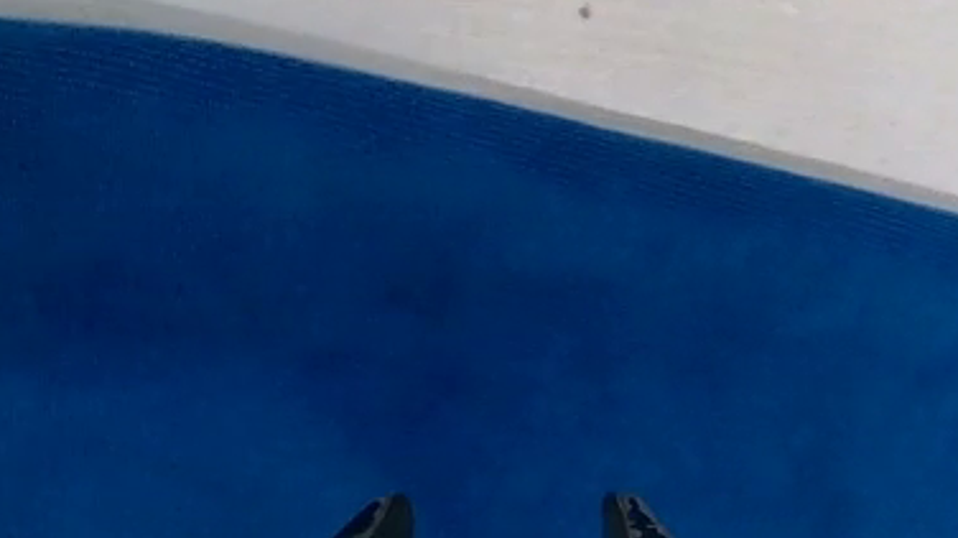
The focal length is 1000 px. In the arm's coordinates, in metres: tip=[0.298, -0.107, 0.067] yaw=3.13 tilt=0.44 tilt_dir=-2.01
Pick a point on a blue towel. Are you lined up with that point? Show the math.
Blue towel: pixel (217, 297)
Spot straight below the gripper: (467, 355)
Offset right in the image ≈ -0.044 m
Offset up in the image ≈ 0.015 m
Image right, in the arm's axes = (cos(yaw), sin(yaw)) = (cos(3.13), sin(3.13)) = (-1.000, 0.012)
Image up, in the arm's axes = (-sin(yaw), cos(yaw)) = (-0.012, -1.000)
Move = offset right × image right + offset up × image up = -0.044 × (-1.000, 0.012) + 0.015 × (-0.012, -1.000) = (0.044, -0.016) m
Target = tip + move = (0.298, -0.107) + (0.044, -0.016) = (0.342, -0.123) m
Length of the move = √(0.044² + (-0.016)²) = 0.047 m
Lined up (within 0.02 m)? 0.047 ≥ 0.02, so no
